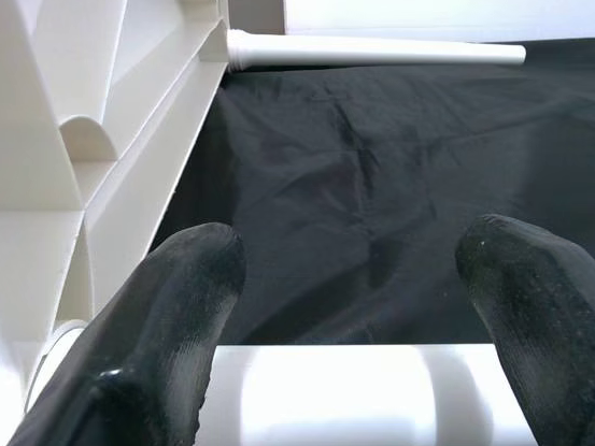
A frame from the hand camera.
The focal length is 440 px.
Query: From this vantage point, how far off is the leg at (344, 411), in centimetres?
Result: Close to 12.3 centimetres.
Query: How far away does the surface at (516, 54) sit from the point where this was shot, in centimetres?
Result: 51.6 centimetres.
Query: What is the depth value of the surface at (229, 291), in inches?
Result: It's 3.7 inches away.
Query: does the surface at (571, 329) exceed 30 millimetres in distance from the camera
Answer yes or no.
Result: Yes
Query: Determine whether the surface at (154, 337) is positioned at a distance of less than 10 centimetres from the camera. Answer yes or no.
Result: Yes
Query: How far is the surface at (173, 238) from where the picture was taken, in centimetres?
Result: Somewhere near 8.6 centimetres.
